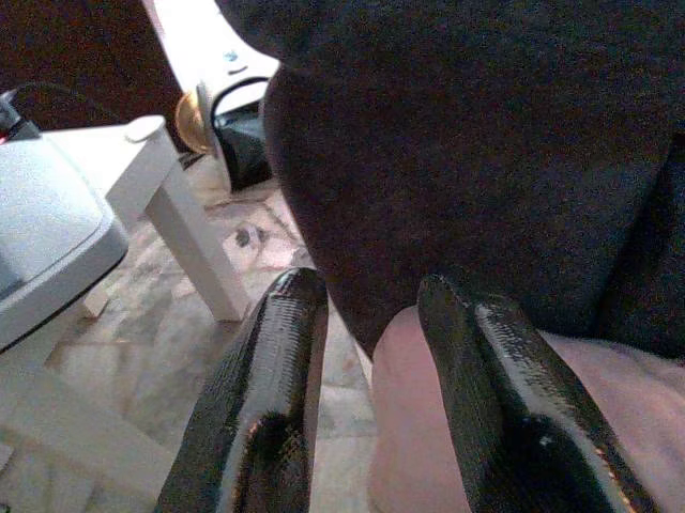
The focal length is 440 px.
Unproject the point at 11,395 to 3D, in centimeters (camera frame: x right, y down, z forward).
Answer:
(-26.4, 11.0, 33.5)

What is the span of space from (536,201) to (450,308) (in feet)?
0.682

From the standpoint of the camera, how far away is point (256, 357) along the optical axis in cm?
6.4

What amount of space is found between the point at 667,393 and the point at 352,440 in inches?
17.07

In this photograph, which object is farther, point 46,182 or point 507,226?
point 46,182

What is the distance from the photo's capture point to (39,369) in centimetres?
35.7

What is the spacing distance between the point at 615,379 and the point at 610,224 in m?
0.101

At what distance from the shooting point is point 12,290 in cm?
28.6

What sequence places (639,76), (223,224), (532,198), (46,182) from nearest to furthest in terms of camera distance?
(639,76) < (532,198) < (46,182) < (223,224)

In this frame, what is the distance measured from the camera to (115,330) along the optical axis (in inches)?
32.82

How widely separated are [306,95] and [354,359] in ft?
1.786

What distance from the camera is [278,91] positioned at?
23.3cm

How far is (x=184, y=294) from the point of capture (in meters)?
0.858

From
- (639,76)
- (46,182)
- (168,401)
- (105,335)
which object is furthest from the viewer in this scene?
(105,335)

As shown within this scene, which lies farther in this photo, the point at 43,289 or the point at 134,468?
the point at 134,468

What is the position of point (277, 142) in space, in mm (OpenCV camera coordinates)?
(-42, -69, 261)

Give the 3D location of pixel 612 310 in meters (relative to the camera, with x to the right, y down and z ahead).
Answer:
(0.196, 0.040, 0.319)

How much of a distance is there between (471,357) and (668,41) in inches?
6.26

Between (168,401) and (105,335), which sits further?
(105,335)

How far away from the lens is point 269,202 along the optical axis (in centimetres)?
98.9

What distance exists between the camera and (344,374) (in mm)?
689

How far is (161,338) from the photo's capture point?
805 millimetres

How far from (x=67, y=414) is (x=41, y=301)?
0.498 ft
